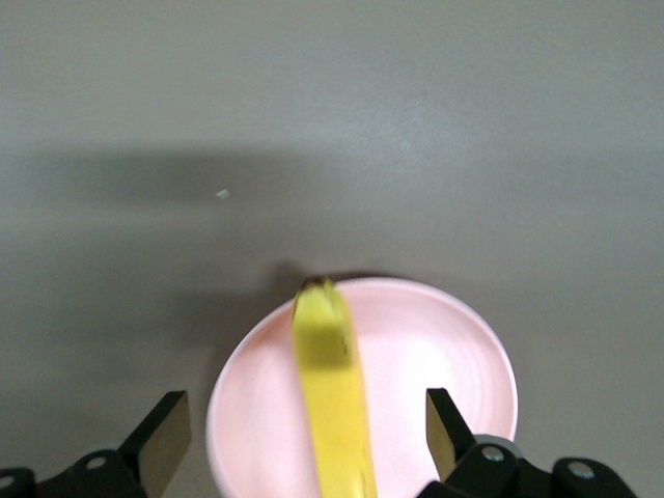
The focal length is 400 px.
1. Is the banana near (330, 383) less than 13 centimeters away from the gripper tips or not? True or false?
True.
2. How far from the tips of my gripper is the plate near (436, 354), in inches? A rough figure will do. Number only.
5
